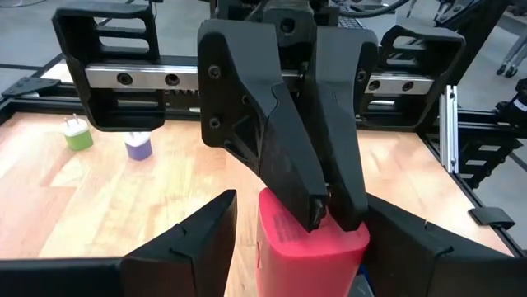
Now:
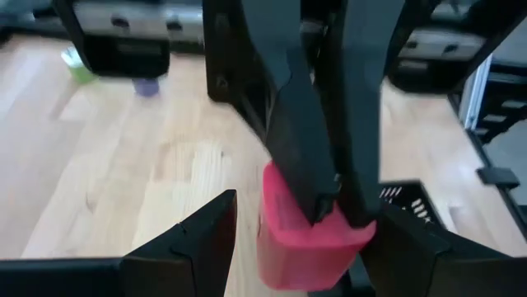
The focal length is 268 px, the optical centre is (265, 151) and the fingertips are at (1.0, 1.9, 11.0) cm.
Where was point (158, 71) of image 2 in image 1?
[155, 123]
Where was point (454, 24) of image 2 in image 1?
[405, 69]
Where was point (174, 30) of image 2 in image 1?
[172, 83]
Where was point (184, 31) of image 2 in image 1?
[180, 84]
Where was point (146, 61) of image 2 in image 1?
[144, 114]
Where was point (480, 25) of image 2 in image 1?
[427, 68]
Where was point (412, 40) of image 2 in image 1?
[373, 81]
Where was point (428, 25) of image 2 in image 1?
[384, 71]
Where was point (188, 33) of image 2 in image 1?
[184, 86]
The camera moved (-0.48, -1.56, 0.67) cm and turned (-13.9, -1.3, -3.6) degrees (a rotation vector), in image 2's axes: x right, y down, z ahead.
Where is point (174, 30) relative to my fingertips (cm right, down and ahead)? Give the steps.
In image 1: (172, 83)
Lens distortion: small
Corrected for the turn = (172, 83) rotated by (13.9, 1.3, 3.6) degrees = (177, 2)
Disparity in y = 2 - 30 = -28 px
Pixels from centre = 2 - 151 = -149 px
Depth = (focal length * move down - pixels from centre * move ahead) / disparity = (268 * (-1.56) - (-149) * 0.67) / (-28) = (-418.08 - (-99.83)) / (-28) = -318.25 / (-28) = 11.4 cm
Right of the camera = (x - centre x) * depth / focal length = (174 - 265) * 11.4 / 268 = -3.9 cm
Down from the camera = (y - centre y) * depth / focal length = (30 - 151) * 11.4 / 268 = -5.1 cm
From the fingertips = (right, down, depth) - fingertips = (-3.9, -5.1, 11.4) - (1.0, 1.9, 11.0) = (-4.9, -7.0, 0.4) cm
Would the fingertips close on that exact spot? no
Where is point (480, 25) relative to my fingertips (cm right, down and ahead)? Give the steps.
In image 1: (427, 68)
Lens distortion: small
Corrected for the turn = (427, 68) rotated by (13.9, 1.3, 3.6) degrees = (462, 0)
Disparity in y = 0 - 25 = -25 px
Pixels from centre = 0 - 151 = -151 px
Depth = (focal length * move down - pixels from centre * move ahead) / disparity = (268 * (-1.56) - (-151) * 0.67) / (-25) = (-418.08 - (-101.17)) / (-25) = -316.91 / (-25) = 12.7 cm
Right of the camera = (x - centre x) * depth / focal length = (480 - 265) * 12.7 / 268 = 10.2 cm
Down from the camera = (y - centre y) * depth / focal length = (25 - 151) * 12.7 / 268 = -6.0 cm
From the fingertips = (right, down, depth) - fingertips = (10.2, -6.0, 12.7) - (1.0, 1.9, 11.0) = (9.2, -7.9, 1.7) cm
Would the fingertips close on that exact spot? no
